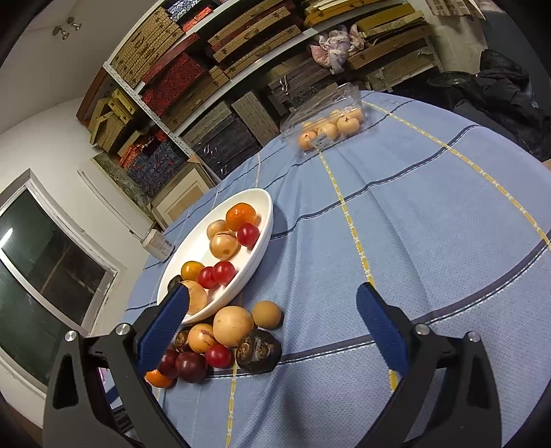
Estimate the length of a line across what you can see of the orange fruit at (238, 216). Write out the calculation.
Actual size: about 4.7 cm
Edges: (226, 221), (255, 211)
Size in pixels = sqrt((255 - 226)^2 + (221 - 211)^2) = 31 px
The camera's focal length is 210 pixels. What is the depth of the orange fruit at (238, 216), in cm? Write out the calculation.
Depth = focal length * actual size / size in pixels = 210 * 4.7 / 31 = 31.8 cm
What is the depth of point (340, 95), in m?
0.320
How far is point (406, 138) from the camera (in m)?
0.235
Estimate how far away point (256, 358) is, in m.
0.151
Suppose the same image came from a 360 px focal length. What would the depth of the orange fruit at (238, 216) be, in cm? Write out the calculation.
Depth = focal length * actual size / size in pixels = 360 * 4.7 / 31 = 54.6 cm
